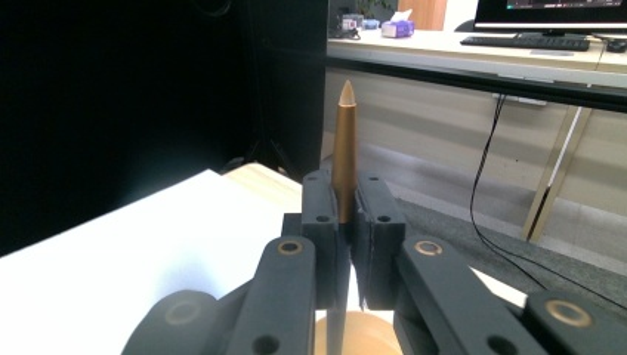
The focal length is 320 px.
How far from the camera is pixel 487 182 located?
1.625m

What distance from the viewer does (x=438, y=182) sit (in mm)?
1739

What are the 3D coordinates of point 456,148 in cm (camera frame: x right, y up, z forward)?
(61.8, 12.0, 138.4)

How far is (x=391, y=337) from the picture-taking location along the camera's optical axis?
21.9 cm

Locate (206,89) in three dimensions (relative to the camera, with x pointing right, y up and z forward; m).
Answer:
(-0.438, 0.357, 1.315)

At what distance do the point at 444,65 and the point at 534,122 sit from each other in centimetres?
44.8

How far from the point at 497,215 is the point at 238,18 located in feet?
4.734

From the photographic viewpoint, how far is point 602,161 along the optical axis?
1080mm

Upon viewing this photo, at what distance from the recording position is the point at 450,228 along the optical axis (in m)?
1.486

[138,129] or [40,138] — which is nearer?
[40,138]

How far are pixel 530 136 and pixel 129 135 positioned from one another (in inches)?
56.87

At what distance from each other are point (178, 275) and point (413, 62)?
0.983 meters

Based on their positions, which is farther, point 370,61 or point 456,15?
point 456,15

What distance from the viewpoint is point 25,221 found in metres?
0.944

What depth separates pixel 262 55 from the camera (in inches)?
54.06

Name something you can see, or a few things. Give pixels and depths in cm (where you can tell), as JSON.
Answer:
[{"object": "monitor", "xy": [546, 15], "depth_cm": 129.2}, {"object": "brown pointed handle", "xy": [343, 148]}]

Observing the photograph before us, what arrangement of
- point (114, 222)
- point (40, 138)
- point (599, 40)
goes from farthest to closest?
point (599, 40) > point (40, 138) > point (114, 222)

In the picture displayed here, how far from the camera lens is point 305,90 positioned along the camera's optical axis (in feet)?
4.350
